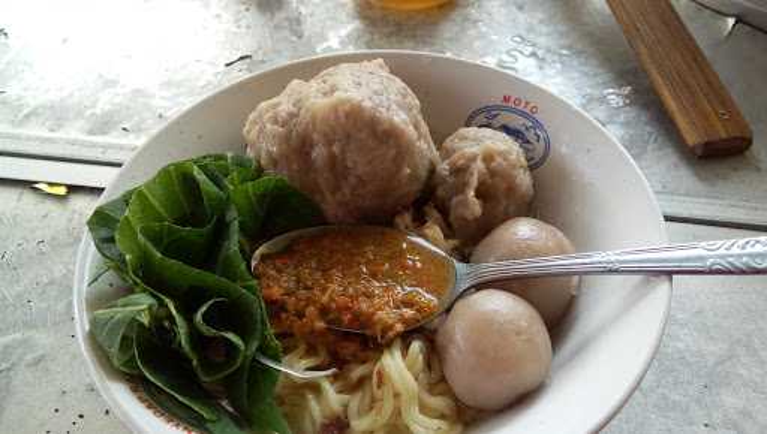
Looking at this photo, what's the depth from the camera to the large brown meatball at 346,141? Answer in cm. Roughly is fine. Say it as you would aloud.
thirty-five centimetres
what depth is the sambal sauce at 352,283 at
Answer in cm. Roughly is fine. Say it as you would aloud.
thirty-six centimetres
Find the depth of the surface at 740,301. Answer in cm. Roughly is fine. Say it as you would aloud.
forty centimetres
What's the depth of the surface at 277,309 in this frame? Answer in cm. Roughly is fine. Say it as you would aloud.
thirty-five centimetres
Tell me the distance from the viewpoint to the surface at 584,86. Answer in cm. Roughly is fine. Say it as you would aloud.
forty-nine centimetres
